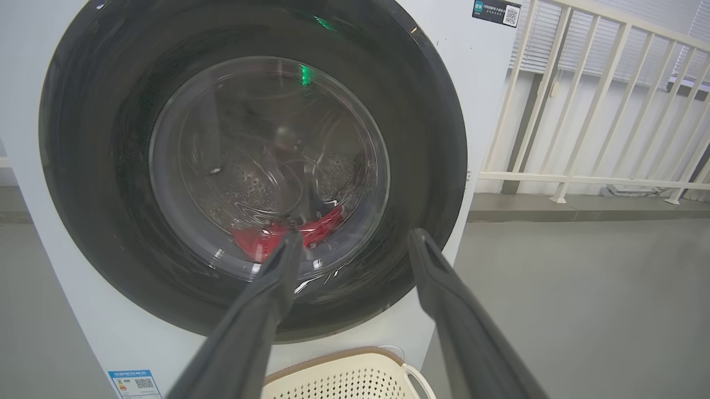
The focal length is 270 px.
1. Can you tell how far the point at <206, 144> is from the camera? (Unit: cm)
Somewhere near 36.2 centimeters.
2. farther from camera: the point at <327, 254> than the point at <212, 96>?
yes
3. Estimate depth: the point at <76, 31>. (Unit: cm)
The depth is 21.9 centimeters.
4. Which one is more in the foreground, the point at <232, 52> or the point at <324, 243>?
The closer one is the point at <232, 52>.
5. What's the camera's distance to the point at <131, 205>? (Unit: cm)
Close to 32.0 centimeters.
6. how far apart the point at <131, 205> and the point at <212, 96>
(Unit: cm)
Around 16.5 centimeters, point to point.
